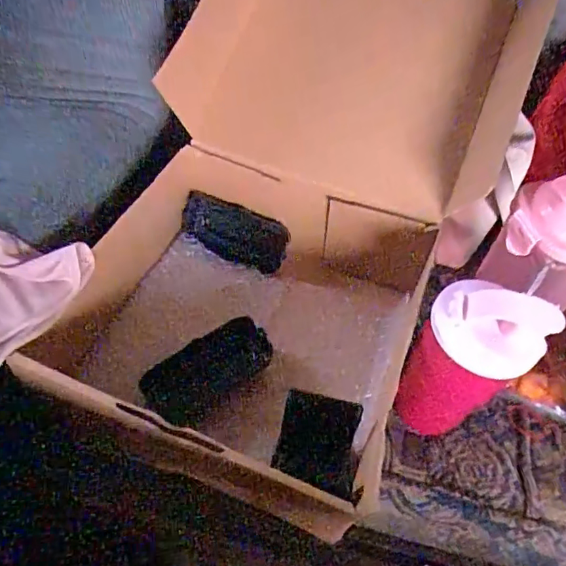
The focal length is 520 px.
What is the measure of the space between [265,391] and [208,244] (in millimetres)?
177

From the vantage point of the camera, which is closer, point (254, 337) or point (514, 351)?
point (514, 351)

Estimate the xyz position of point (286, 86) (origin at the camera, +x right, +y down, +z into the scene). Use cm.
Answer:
(0.3, -14.0, 36.8)

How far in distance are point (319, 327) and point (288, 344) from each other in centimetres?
3.4

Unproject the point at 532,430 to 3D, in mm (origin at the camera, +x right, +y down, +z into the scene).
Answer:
(215, 127, 445)

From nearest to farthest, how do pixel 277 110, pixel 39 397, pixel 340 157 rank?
pixel 39 397
pixel 277 110
pixel 340 157

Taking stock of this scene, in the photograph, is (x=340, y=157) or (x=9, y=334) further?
(x=340, y=157)

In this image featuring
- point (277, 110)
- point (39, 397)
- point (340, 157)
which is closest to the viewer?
point (39, 397)

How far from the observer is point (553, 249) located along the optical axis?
36.2cm

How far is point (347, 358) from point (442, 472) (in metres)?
0.124

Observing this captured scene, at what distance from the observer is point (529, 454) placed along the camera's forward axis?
43.2 centimetres

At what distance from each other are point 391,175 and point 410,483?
0.309 m

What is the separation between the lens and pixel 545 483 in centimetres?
41.7

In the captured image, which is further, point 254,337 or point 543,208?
point 254,337

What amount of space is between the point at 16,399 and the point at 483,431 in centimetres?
36.9

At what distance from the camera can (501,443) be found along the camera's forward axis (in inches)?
17.21

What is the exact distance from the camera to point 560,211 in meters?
0.361

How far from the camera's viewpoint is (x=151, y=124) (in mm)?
446

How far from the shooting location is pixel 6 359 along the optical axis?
351 millimetres

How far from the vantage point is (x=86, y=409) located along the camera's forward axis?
34.2 cm

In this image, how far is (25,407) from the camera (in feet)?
1.126

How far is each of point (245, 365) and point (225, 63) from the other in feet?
0.793

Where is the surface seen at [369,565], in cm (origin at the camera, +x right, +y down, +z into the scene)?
(7.0, 22.9, 41.8)
